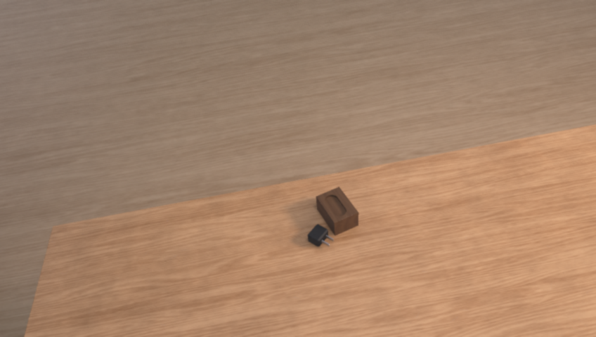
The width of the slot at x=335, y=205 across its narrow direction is 0.024 m.
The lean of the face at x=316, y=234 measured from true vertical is 88 deg.
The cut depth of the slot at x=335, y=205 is 0.005 m.
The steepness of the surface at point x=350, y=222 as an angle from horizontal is 90 deg.
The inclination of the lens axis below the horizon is 45 deg.
